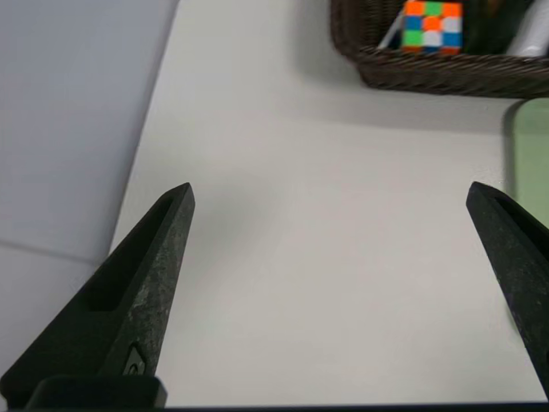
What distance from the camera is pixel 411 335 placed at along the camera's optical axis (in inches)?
13.66

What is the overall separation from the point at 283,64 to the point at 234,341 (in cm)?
33.2

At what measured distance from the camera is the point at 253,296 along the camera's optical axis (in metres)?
0.39

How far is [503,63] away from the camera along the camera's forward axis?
12.11 inches

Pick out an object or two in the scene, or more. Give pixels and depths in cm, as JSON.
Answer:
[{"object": "cube", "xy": [432, 26], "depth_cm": 36.0}]

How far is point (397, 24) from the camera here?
387mm

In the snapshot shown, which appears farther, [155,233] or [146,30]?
[146,30]

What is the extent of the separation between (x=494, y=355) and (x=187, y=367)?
297 millimetres

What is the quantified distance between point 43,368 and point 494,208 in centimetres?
11.1

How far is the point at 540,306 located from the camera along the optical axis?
80mm

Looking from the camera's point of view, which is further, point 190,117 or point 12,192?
point 190,117

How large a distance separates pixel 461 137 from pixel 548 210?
116 mm

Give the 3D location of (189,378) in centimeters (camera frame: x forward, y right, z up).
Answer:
(37.2, -8.3, -17.1)

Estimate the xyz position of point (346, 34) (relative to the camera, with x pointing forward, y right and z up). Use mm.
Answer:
(343, 68, 163)

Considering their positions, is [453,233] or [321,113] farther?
[321,113]

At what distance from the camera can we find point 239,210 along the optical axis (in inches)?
16.35

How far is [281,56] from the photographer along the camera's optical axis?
0.47m

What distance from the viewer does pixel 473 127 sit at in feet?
1.30
